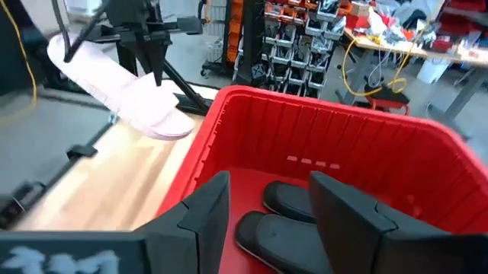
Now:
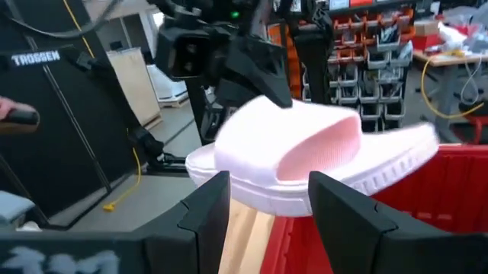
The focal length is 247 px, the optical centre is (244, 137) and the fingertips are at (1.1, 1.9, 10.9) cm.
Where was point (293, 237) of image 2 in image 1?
[206, 164]
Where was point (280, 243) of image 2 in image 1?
[193, 169]
